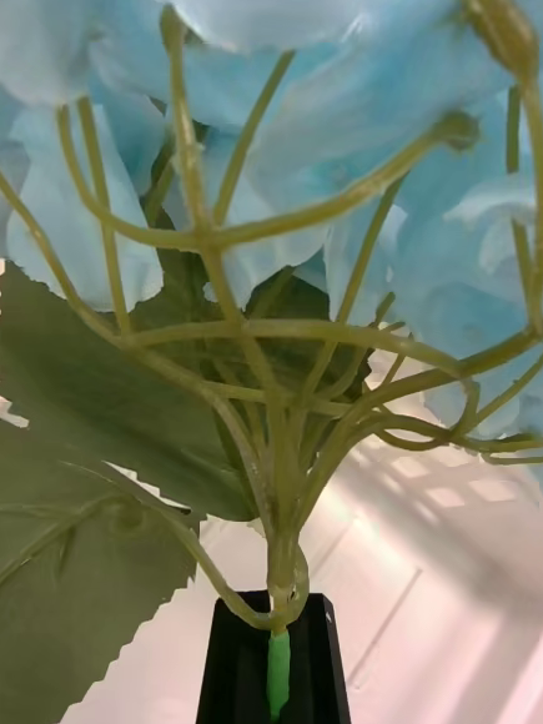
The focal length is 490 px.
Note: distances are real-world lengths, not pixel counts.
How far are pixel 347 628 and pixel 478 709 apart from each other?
0.245 feet

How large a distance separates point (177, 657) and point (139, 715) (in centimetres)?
3.0

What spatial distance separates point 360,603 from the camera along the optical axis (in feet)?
0.861

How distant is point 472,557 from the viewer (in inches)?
10.82

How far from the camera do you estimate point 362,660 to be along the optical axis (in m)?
0.255

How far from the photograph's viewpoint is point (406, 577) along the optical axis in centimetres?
26.9

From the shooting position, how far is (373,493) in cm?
27.9

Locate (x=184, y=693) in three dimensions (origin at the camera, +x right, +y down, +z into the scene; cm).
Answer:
(-4.3, 16.5, 24.1)

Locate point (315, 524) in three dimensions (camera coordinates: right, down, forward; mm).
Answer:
(24, 90, 271)

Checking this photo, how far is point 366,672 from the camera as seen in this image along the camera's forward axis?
0.253 m

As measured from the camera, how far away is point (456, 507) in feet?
0.844

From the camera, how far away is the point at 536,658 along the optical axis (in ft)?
0.788

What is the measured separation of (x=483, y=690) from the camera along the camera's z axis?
250 millimetres

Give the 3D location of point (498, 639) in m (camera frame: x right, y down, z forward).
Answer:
(0.123, 0.151, 0.262)
